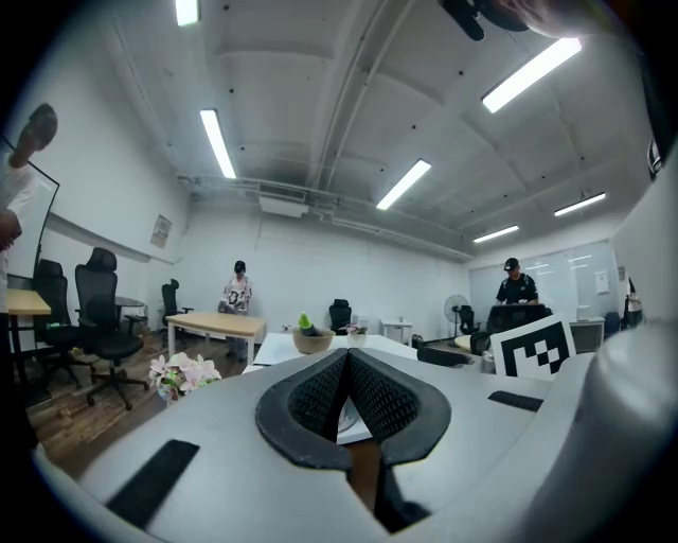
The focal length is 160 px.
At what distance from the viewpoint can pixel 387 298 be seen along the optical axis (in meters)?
3.902

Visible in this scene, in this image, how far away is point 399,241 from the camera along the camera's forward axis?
4.162 m

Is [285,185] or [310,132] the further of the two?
[285,185]

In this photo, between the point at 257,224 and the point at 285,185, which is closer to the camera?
the point at 285,185

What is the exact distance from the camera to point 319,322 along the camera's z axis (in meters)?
3.409

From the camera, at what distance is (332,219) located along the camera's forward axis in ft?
10.864

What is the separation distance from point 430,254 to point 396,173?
8.926 ft

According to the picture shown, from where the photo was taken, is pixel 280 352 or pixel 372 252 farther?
pixel 372 252

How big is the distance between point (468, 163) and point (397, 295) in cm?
335.7

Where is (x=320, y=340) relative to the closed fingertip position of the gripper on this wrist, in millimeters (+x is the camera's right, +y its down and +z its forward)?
(-59, 109, 244)

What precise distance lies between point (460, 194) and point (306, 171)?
3.582 meters

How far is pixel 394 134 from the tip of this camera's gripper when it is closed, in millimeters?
3061

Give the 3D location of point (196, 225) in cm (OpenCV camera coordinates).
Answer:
(-341.4, -107.5, 291.7)

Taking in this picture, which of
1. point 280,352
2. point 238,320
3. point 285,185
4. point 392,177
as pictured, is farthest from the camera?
point 392,177

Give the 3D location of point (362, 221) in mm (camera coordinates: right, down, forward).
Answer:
(526, -1283, 3980)

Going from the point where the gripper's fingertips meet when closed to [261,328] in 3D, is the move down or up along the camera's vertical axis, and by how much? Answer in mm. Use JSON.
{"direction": "down", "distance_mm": 614}

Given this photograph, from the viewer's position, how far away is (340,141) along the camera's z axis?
2.235m

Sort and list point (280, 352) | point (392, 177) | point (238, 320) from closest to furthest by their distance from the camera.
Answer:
point (280, 352) < point (238, 320) < point (392, 177)

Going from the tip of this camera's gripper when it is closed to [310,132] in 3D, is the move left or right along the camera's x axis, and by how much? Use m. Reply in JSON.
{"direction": "left", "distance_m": 0.497}

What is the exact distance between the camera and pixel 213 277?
9.612ft

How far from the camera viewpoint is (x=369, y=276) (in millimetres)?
3870

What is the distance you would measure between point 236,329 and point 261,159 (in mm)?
2963

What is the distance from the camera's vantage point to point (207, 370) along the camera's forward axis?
1.060 feet

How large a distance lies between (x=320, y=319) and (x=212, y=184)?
3724 millimetres

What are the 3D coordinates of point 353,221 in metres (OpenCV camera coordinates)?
(0.238, -1.083, 3.368)

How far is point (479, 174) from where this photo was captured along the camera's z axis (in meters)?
2.419

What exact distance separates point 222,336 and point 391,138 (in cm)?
488.0
